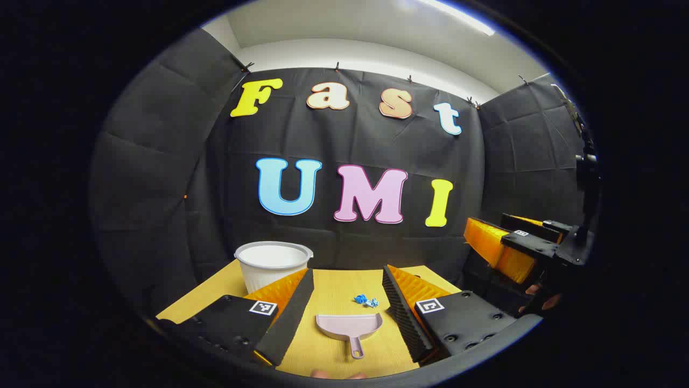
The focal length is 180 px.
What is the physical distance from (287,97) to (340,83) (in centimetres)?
31.3

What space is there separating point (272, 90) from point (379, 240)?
1.127 metres

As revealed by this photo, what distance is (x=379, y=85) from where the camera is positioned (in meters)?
0.805

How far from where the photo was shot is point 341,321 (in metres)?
0.422

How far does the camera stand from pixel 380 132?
2.640 feet

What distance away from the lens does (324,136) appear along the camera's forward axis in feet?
2.574

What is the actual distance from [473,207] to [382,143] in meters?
0.705

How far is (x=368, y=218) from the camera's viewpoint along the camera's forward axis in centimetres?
81.0

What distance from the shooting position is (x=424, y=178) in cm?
82.1

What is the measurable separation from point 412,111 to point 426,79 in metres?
0.388

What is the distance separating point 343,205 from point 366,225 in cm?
15.9

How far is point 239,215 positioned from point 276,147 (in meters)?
0.436

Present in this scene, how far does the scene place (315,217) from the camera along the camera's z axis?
799 millimetres

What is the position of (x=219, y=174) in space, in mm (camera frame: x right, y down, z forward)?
(-674, -141, 751)

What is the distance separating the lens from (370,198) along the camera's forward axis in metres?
0.809

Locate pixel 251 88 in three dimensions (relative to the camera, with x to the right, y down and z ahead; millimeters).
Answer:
(-572, -765, 742)

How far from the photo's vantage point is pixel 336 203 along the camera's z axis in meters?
0.804

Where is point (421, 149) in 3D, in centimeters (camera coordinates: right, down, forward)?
(40.9, -29.1, 81.0)
